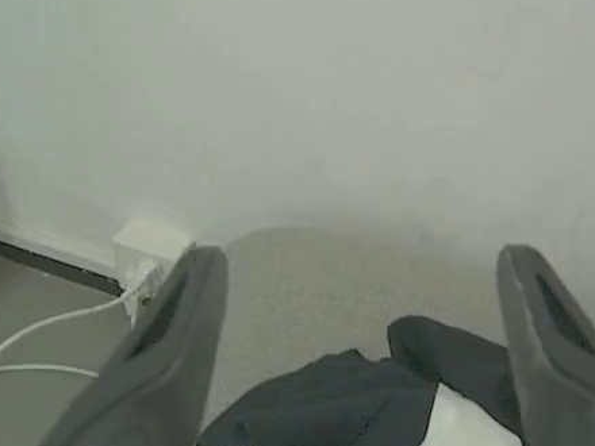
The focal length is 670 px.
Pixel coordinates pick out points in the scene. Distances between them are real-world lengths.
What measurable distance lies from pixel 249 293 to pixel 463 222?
229 millimetres

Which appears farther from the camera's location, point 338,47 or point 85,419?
point 338,47

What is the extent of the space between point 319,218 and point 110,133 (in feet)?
0.845

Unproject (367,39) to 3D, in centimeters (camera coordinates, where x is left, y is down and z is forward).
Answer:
(-5.9, -15.8, 56.7)

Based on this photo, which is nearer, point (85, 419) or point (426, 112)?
point (85, 419)

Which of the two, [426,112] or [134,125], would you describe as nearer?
[426,112]

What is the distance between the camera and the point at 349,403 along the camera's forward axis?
1.200ft

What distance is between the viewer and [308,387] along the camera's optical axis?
1.312 ft

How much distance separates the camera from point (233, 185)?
74.9 centimetres

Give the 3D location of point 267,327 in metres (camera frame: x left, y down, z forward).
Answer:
(0.023, 0.080, 0.524)

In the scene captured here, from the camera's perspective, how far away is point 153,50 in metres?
0.672

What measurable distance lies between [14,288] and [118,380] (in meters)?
1.061

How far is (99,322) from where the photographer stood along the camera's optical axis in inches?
39.95

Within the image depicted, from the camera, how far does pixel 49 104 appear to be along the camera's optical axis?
78.5 centimetres

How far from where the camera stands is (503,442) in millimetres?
346

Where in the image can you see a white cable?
(61,319)

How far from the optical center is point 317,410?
1.173 feet

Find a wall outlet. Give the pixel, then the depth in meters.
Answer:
(150, 246), 0.879 meters

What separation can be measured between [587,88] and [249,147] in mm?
344
